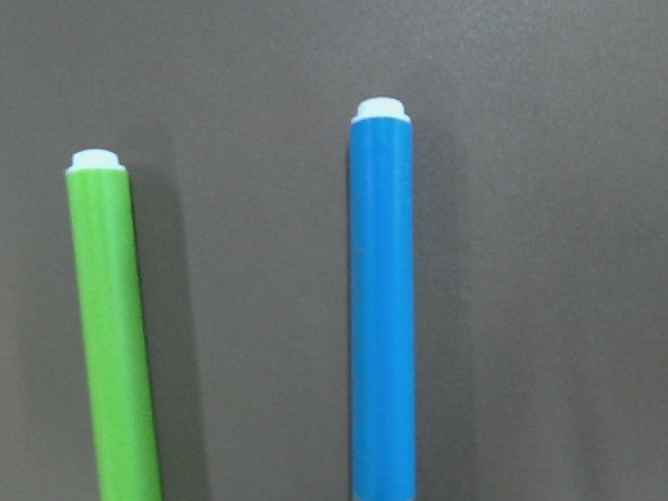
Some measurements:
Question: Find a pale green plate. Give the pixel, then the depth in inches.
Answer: I'd need a view that shows the pale green plate, and this one doesn't.

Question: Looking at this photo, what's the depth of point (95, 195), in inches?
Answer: 6.1 in from the camera.

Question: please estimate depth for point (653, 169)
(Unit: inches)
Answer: About 5.8 in.

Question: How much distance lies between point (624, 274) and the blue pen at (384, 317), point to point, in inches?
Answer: Best guess: 2.5 in.

